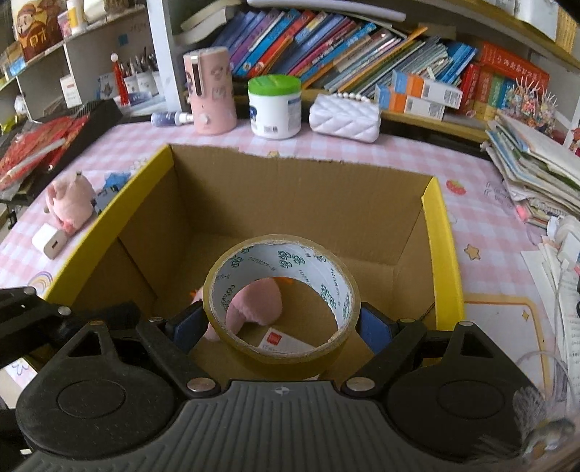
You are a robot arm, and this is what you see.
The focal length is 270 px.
Note to self: check how much farther the spot at (442,108) is from the camera than the spot at (185,146).
a. 45.4cm
b. 21.1cm
b
How far from the camera would you say the spot at (70,300) is?
a. 6.5cm
b. 14.3cm
c. 4.3cm
d. 9.6cm
b
Which one is closer up, the spot at (418,44) or the spot at (151,63)?
a. the spot at (151,63)
b. the spot at (418,44)
b
Please tell me the depth of the spot at (200,269) as seen from the camera.
a. 28.0cm
b. 175.4cm
c. 95.1cm
d. 51.6cm
a
From this vantage point, how far off is the spot at (307,51)?
a. 46.7cm
b. 75.4cm
a
what is distance between the spot at (418,44) and the spot at (442,108)
a. 8.6cm
b. 14.6cm
b
